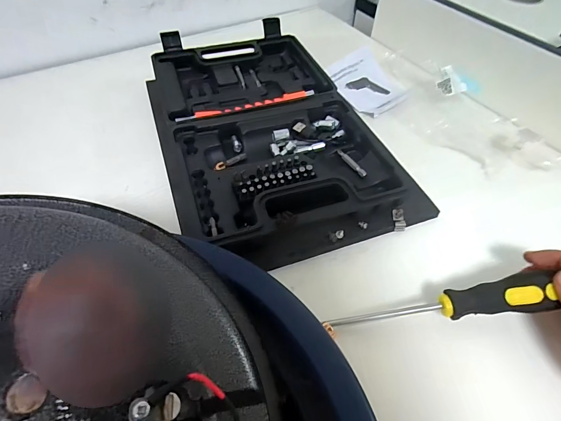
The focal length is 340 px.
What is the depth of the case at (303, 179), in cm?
41.3
